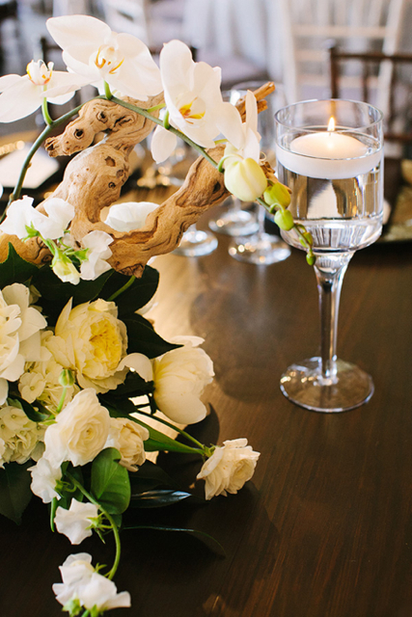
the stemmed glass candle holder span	29.1 cm
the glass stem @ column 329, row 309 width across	1.9 cm
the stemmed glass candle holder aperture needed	9.0 cm
